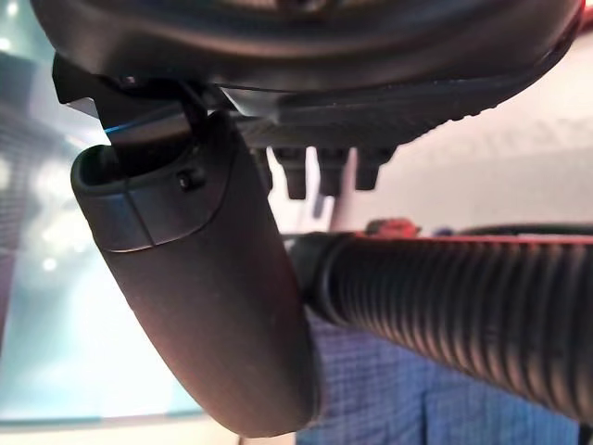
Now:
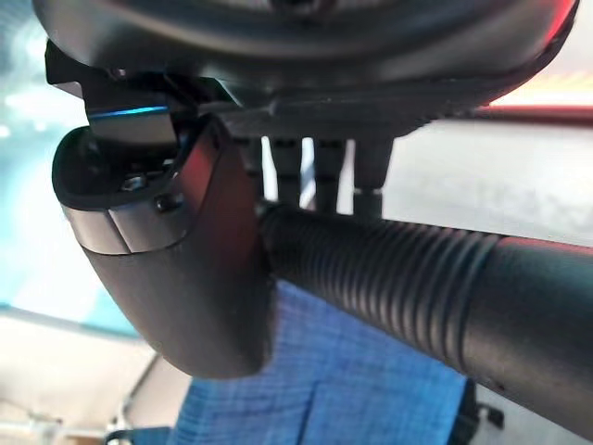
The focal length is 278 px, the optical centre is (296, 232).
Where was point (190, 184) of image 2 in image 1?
moved
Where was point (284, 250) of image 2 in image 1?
moved
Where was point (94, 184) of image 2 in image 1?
on the gripper
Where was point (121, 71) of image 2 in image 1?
on the gripper
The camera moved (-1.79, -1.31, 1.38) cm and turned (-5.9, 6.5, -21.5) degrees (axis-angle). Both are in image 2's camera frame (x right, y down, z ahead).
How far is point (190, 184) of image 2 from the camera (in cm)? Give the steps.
In image 1: it moved, so can't triangulate
Estimated depth ≈ 6.2 cm
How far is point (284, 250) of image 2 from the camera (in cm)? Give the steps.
In image 1: it moved, so can't triangulate
Estimated depth ≈ 10.4 cm
